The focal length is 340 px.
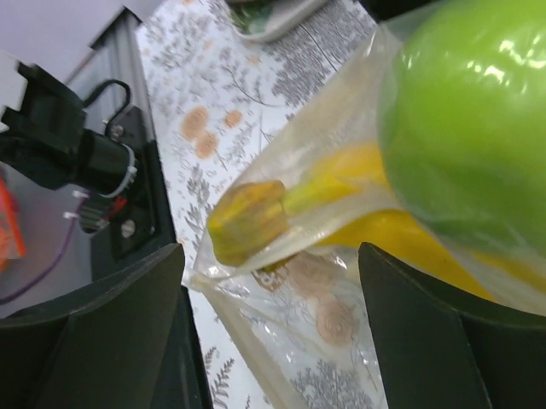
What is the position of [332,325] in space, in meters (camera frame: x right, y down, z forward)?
(0.039, 0.077, 0.221)

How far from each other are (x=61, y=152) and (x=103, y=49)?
355 mm

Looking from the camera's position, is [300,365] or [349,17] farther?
[349,17]

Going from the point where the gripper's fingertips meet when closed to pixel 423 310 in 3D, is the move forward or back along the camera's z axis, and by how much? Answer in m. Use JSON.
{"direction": "back", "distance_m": 0.064}

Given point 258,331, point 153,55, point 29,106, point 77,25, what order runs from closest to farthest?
point 258,331 < point 29,106 < point 153,55 < point 77,25

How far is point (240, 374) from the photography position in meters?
0.245

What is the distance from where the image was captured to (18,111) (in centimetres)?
26.6

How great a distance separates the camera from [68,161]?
1.009 feet

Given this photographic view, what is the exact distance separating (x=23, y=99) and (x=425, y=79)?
30.9cm

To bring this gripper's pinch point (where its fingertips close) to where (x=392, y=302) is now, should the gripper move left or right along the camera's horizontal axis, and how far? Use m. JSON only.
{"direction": "right", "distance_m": 0.040}

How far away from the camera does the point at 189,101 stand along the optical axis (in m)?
0.380

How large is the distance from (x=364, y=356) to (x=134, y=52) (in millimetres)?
511

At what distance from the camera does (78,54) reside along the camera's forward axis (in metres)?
0.575

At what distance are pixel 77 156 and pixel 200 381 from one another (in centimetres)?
23.5

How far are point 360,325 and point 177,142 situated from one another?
268mm

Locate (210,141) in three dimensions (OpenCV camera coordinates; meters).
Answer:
(-0.064, -0.067, 0.340)

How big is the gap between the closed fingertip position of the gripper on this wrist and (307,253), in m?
0.102

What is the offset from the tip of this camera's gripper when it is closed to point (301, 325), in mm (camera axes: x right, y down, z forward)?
(21, 62, 83)

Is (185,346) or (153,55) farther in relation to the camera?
(153,55)

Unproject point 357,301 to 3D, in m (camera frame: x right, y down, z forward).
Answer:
(0.055, 0.060, 0.217)

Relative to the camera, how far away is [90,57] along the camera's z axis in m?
0.579

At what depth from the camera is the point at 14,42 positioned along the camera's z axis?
0.531 meters

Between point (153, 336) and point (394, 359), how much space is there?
79mm

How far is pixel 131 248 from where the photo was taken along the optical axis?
0.350m

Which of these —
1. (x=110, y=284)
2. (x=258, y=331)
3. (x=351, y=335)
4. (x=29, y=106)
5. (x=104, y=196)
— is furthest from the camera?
(x=104, y=196)

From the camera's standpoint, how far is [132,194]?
1.234 ft

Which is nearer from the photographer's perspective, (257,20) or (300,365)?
(300,365)
